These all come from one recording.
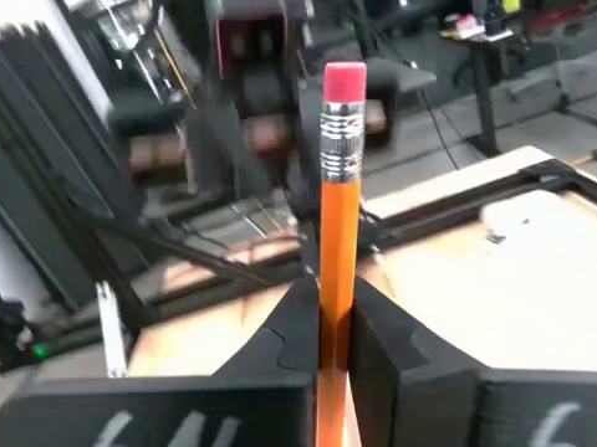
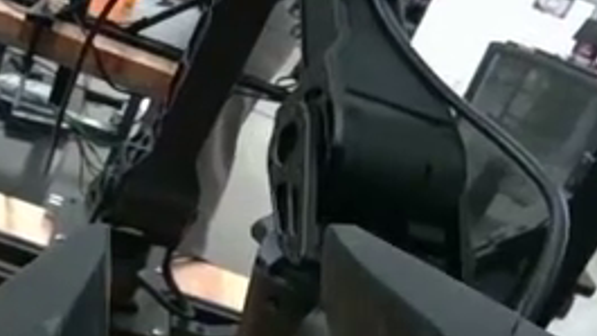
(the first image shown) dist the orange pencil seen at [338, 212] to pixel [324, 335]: 3 centimeters
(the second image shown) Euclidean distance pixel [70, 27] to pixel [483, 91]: 144 centimeters
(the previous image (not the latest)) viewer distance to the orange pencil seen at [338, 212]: 8 centimeters
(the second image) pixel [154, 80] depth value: 157 centimeters
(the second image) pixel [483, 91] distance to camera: 253 centimeters
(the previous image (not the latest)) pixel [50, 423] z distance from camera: 3 centimeters
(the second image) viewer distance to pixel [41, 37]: 158 centimeters
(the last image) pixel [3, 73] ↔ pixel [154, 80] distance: 140 centimeters
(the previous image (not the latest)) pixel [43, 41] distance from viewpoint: 278 centimeters
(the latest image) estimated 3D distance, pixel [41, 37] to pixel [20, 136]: 115 centimeters
